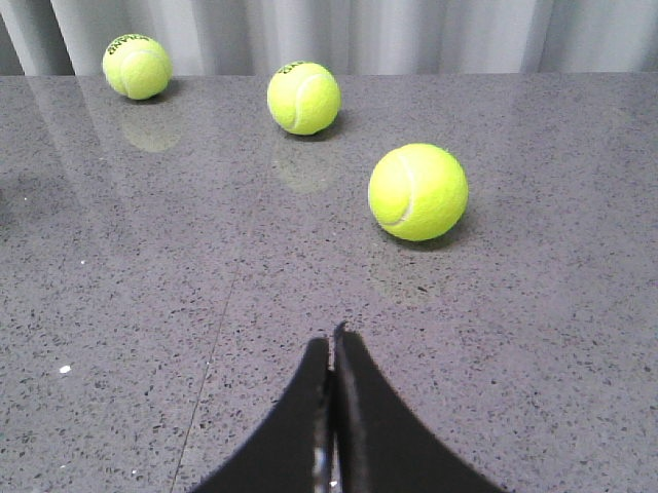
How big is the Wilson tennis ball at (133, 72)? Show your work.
Actual size ≈ 6.4 cm
Edge pixels: (123, 94), (150, 38)
Apparent size = √((150 − 123)² + (94 − 38)²) = 62 px
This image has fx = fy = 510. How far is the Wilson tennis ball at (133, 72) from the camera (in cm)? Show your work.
Depth = focal length × actual size ÷ apparent size = 510 × 6.4 ÷ 62 = 52.6 cm
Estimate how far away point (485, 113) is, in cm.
51.8
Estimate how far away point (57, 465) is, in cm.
23.9
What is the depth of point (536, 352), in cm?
28.4
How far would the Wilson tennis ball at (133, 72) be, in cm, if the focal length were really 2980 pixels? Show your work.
Depth = focal length × actual size ÷ apparent size = 2980 × 6.4 ÷ 62 = 307.6 cm
